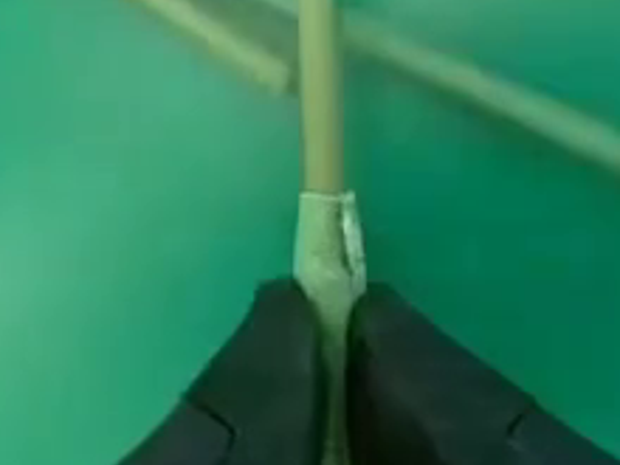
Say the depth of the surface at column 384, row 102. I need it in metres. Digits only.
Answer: 0.119
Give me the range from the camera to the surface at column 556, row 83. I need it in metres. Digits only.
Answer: 0.114
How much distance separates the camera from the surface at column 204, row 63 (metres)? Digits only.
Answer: 0.122
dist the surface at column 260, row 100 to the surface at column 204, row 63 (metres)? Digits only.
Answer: 0.009
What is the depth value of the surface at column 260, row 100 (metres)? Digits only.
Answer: 0.122
